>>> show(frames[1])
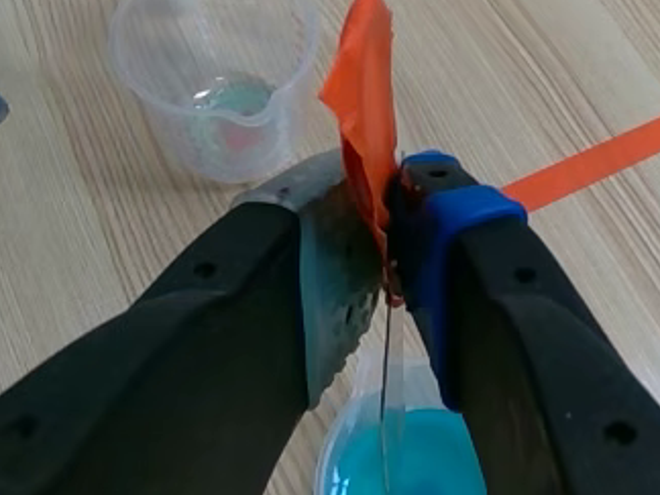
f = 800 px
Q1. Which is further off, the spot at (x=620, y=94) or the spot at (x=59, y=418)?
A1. the spot at (x=620, y=94)

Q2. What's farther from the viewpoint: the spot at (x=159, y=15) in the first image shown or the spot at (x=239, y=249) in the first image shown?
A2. the spot at (x=159, y=15) in the first image shown

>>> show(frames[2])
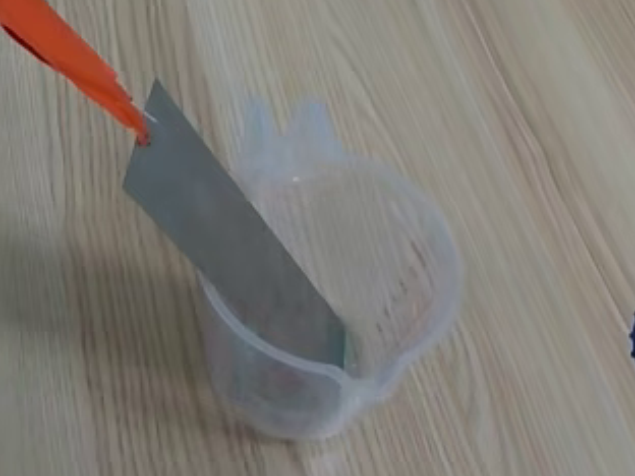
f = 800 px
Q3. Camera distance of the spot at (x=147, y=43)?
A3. 43.2 centimeters

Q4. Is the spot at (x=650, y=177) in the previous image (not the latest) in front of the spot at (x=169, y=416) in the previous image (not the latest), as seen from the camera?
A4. no

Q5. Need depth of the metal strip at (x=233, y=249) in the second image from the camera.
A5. 27.7 centimeters

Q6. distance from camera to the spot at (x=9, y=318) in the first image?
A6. 41.3 centimeters

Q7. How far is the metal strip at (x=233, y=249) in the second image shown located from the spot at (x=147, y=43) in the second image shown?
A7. 19.6 centimeters

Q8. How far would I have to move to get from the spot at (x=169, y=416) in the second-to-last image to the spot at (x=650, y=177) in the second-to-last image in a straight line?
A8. 40.9 centimeters

